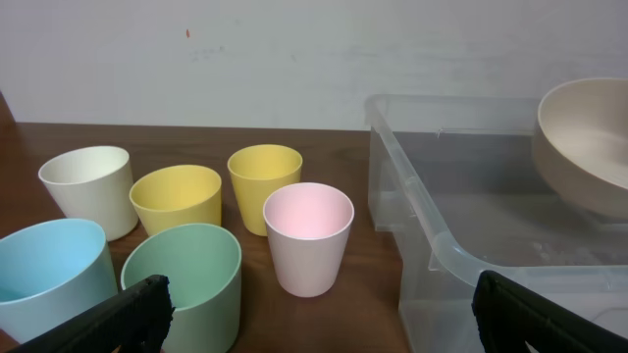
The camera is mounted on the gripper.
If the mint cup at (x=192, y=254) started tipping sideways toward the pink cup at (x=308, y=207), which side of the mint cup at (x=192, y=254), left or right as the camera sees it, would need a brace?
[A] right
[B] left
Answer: A
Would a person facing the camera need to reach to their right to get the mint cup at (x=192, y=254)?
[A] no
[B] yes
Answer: B
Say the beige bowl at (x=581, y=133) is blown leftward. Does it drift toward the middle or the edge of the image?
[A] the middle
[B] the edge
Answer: A
